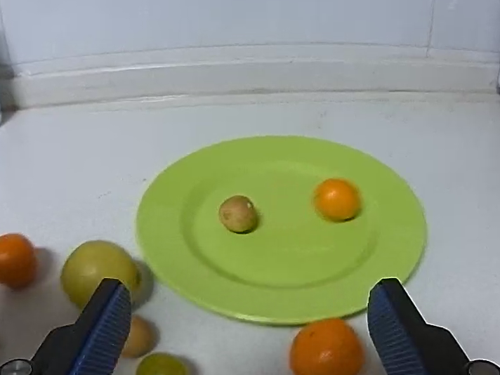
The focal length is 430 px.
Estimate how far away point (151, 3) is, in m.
0.508
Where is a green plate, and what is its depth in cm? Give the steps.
Position in the image: (303, 268)
Edges: (137, 230), (425, 230)
Span in pixels = 425 - 137 = 288 px
Actual span ~ 21.2 cm
Depth = focal length * actual span / span in pixels = 430 * 21.2 / 288 = 31.7 cm
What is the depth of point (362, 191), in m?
0.356
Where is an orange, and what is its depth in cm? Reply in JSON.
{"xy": [326, 354], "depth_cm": 20.2}
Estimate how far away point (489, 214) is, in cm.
34.2
